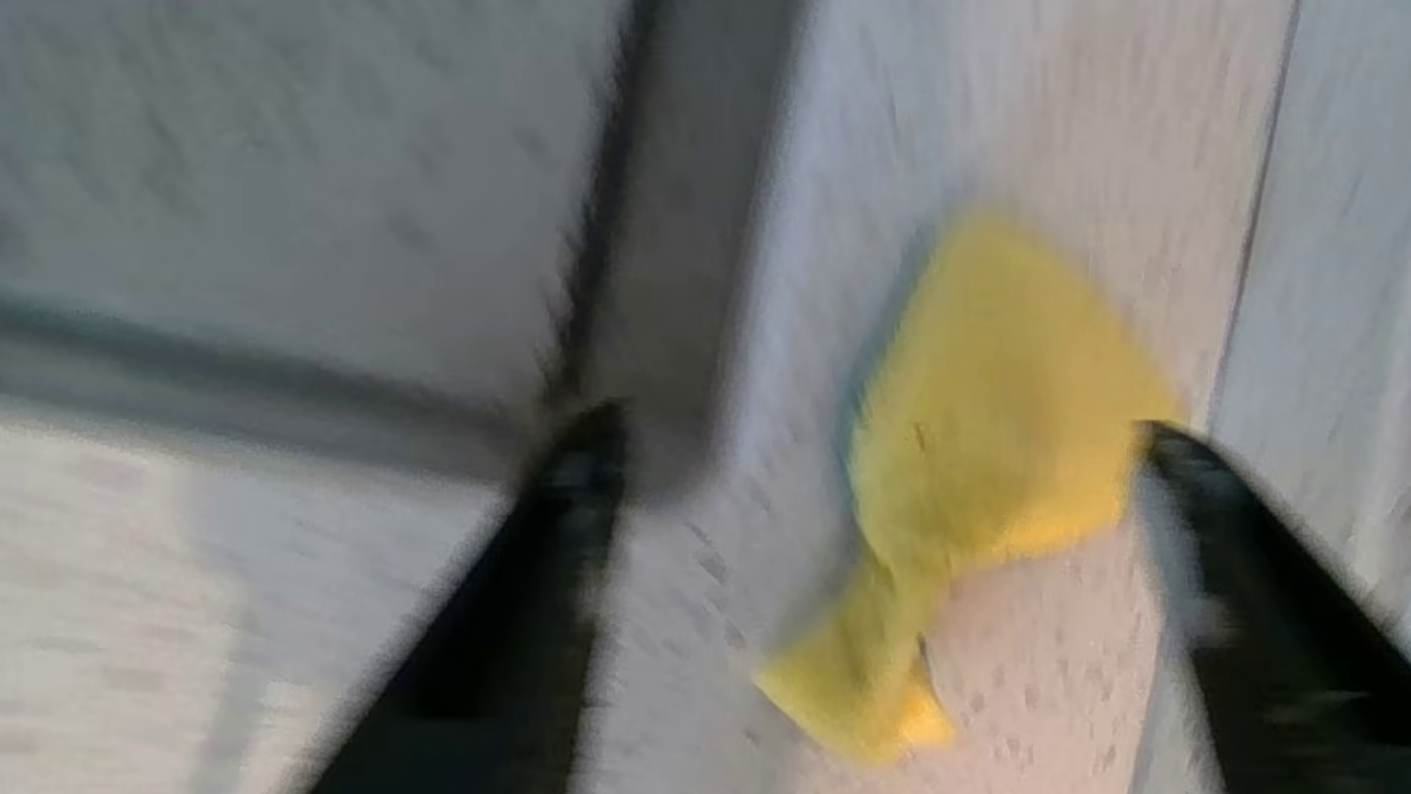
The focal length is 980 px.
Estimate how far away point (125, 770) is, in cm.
15.2
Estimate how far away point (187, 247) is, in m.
0.162
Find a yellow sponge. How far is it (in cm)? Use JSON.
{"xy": [984, 440], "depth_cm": 17.8}
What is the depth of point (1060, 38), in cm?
20.9
